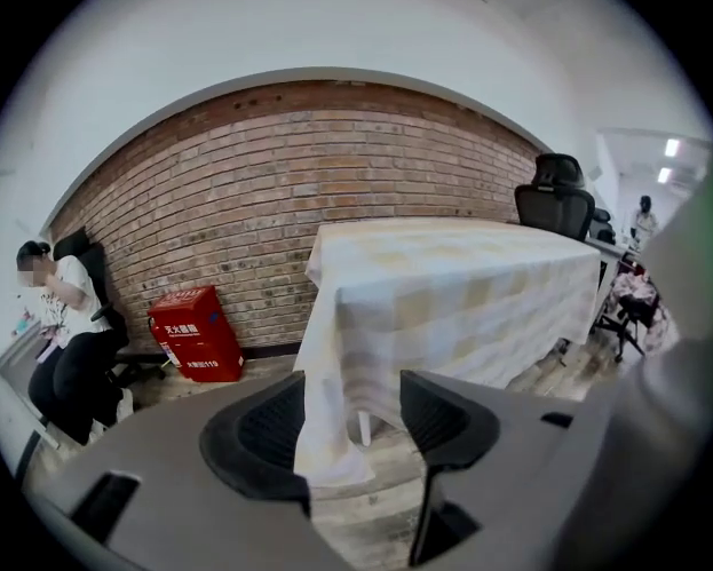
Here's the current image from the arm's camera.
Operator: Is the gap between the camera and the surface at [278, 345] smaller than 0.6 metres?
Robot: No.
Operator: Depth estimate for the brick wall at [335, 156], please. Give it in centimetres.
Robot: 69.1 centimetres.
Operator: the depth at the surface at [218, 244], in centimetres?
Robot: 71.8 centimetres.
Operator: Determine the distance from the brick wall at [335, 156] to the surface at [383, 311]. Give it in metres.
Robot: 0.842 metres.
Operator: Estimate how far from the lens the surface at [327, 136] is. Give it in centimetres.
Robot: 64.6 centimetres.
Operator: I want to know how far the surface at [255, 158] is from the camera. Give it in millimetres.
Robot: 616 millimetres.
